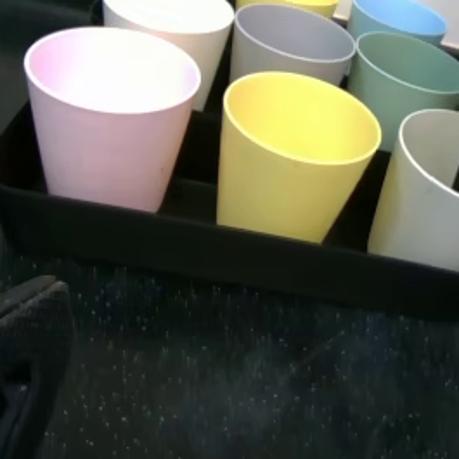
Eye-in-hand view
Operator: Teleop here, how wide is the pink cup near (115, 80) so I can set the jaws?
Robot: 6.9 cm
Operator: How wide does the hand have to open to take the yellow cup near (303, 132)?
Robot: 7.0 cm
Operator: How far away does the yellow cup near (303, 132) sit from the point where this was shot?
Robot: 32.8 cm
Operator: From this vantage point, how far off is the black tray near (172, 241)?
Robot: 28.6 cm
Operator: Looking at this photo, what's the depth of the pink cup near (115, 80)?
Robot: 30.4 cm
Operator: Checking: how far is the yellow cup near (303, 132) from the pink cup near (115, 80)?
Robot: 10.9 cm
